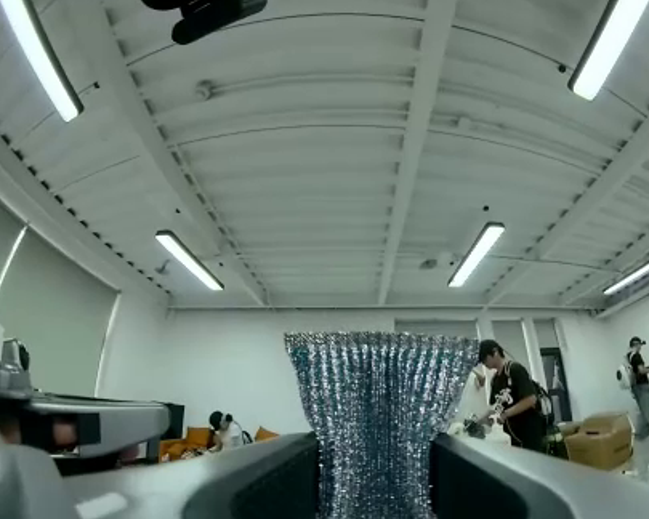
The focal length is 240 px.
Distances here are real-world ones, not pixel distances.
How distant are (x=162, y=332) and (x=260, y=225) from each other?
9.845ft

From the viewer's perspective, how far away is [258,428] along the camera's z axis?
293.1 cm

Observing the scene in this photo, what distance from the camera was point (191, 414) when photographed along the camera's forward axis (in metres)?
3.13

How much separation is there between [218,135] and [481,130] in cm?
187.2

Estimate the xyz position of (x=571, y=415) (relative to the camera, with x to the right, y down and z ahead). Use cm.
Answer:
(437.6, 263.3, 229.2)

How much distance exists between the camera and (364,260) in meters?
2.99

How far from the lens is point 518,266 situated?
2.65m

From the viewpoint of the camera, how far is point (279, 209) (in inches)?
93.63

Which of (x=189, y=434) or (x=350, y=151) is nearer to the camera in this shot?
(x=350, y=151)

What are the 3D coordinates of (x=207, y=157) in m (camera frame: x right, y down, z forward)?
(-0.942, -0.827, 1.920)

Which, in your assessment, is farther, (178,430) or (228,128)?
(178,430)

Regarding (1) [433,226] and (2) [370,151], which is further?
(1) [433,226]

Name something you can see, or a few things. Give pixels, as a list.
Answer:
- scrubber [374, 428]

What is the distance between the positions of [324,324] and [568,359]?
456.2cm

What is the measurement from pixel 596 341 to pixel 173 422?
25.588ft

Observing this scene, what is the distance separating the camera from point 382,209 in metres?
2.27

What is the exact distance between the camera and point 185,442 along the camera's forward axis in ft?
8.72

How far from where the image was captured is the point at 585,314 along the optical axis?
3.10 metres
